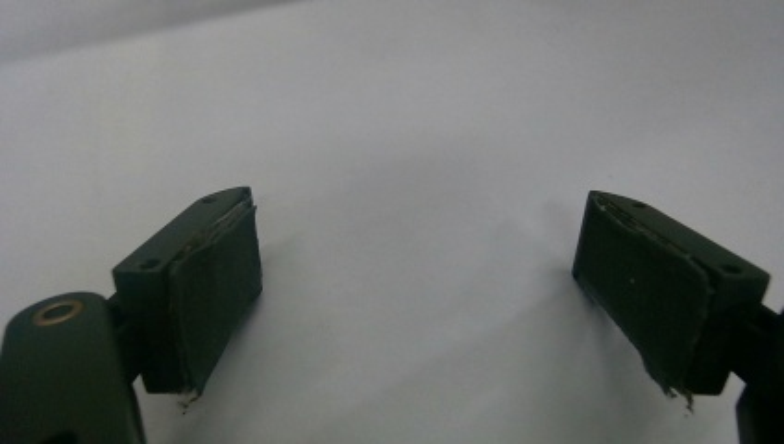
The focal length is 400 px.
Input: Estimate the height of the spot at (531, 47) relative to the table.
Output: It's 0 millimeters up.
